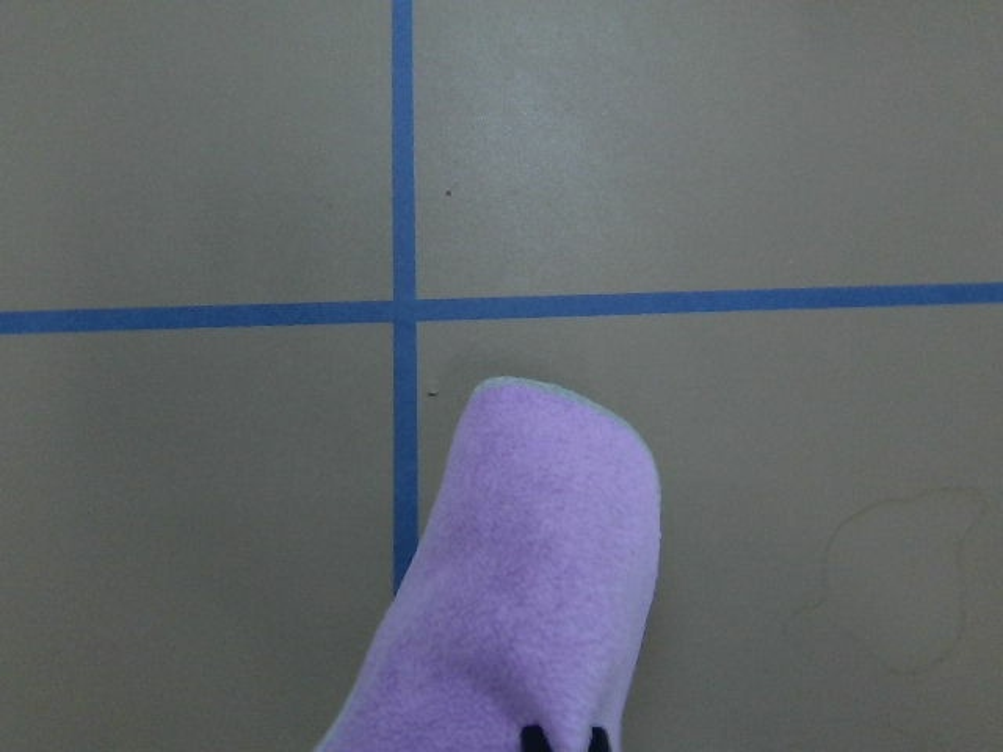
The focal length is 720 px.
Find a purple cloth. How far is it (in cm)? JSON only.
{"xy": [499, 619], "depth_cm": 21.3}
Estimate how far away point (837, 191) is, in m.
0.346
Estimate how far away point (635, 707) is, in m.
0.281
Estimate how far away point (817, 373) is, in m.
0.322
